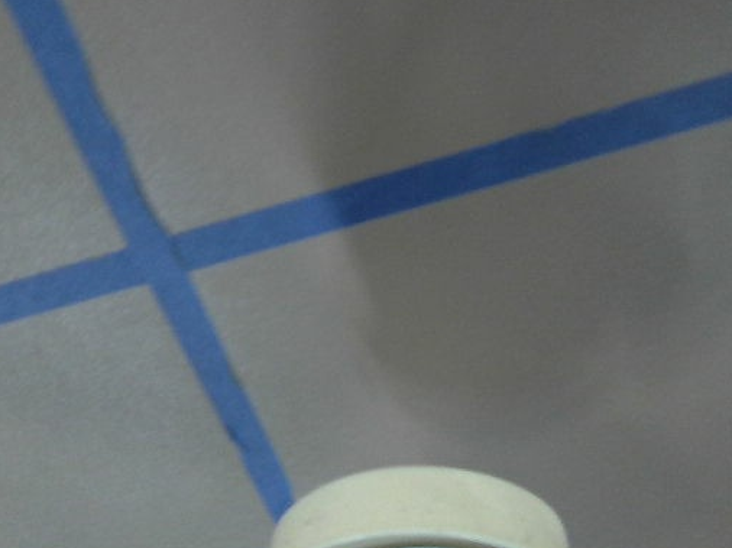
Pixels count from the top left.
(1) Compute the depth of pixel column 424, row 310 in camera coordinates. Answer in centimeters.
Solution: 17.9 cm
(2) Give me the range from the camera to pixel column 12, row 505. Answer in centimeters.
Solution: 21.5 cm
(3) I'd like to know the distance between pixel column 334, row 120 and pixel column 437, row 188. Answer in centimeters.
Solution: 3.0 cm
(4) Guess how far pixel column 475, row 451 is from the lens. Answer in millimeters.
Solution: 207 mm
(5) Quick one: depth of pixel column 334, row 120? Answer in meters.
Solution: 0.151 m
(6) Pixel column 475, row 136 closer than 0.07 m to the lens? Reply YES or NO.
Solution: NO
